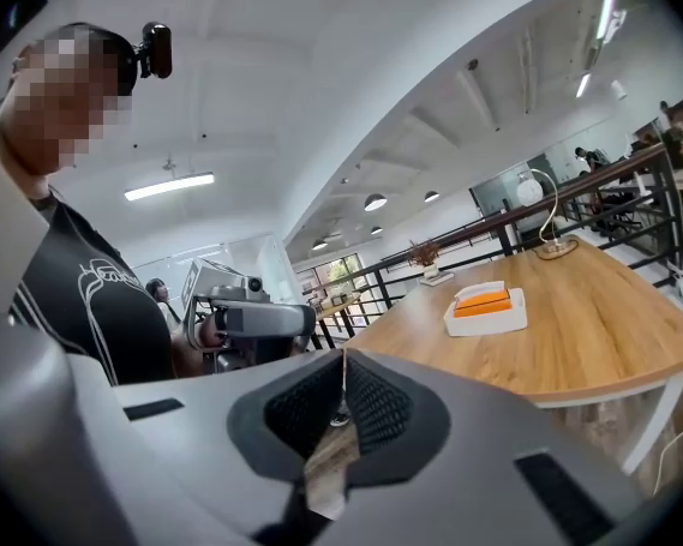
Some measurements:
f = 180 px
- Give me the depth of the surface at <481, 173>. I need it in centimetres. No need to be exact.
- 512 cm
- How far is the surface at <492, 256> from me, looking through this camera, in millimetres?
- 1146 mm
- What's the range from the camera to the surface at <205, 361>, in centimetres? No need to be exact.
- 17 cm
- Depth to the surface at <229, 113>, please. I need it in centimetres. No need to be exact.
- 187 cm
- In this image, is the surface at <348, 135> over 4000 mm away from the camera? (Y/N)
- N
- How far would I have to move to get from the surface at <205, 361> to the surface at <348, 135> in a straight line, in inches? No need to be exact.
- 89 in
